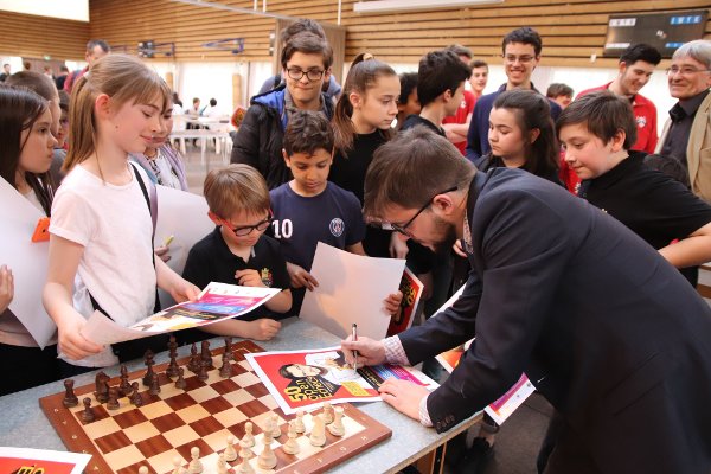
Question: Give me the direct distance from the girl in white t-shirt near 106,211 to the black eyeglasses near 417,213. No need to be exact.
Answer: 0.6 meters

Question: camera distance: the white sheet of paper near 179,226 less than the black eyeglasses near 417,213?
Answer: no

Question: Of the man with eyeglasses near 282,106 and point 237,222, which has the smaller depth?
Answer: point 237,222

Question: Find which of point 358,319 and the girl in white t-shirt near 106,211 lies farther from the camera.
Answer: point 358,319

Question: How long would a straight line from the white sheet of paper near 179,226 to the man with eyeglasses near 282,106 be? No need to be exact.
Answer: 0.6 meters

